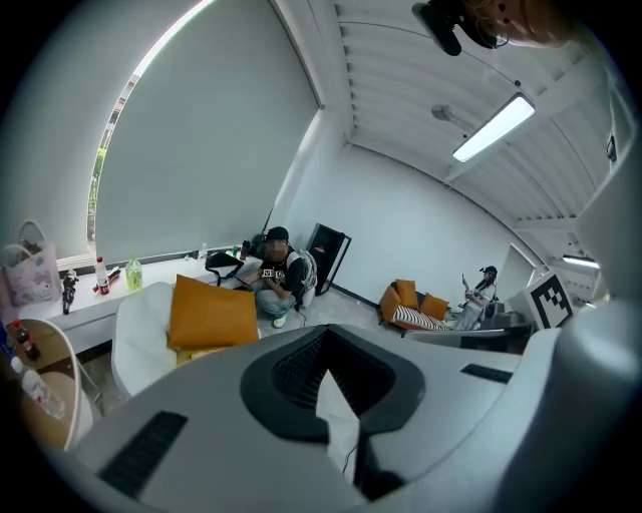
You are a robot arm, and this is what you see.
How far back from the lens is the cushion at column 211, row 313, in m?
around 0.646 m
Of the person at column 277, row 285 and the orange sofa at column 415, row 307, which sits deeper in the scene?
the orange sofa
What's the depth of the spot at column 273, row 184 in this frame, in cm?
around 159.7 cm
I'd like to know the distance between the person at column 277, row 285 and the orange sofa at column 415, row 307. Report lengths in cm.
around 236.0 cm
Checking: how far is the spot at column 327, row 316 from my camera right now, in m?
around 1.896 m
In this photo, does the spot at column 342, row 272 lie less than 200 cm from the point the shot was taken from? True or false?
false
